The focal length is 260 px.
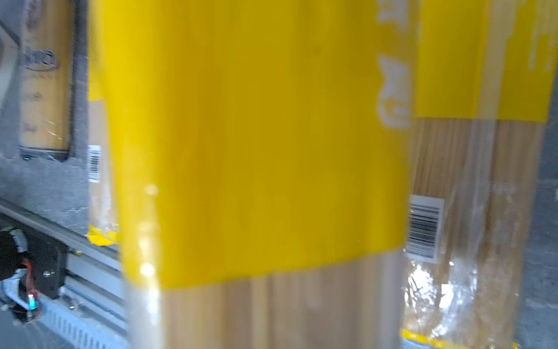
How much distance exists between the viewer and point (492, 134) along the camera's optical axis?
0.154 m

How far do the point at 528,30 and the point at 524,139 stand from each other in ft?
0.183

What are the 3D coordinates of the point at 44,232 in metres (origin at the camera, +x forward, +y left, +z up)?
(0.358, 0.330, -0.076)

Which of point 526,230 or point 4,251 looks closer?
point 526,230

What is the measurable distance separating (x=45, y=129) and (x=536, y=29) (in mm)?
454

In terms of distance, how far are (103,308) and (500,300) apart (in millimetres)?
392

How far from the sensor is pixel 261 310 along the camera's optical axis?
0.225 ft

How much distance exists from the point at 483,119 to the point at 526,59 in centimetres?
3.6

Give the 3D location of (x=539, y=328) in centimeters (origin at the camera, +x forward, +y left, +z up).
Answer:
(17.5, -16.4, -9.1)

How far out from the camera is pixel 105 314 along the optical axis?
0.317 metres

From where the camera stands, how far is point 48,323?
359 millimetres

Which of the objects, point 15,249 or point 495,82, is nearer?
point 495,82

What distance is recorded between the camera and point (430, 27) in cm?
16.8

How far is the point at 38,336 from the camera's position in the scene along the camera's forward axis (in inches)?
14.55

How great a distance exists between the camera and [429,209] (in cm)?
16.9

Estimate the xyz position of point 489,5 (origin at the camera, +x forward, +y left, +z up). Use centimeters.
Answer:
(15.4, -12.2, 9.2)

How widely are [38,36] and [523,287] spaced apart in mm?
512

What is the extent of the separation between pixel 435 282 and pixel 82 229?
386 mm

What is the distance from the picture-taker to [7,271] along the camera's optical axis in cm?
34.2

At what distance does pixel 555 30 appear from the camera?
14.6 centimetres

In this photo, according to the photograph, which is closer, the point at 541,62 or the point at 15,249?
the point at 541,62
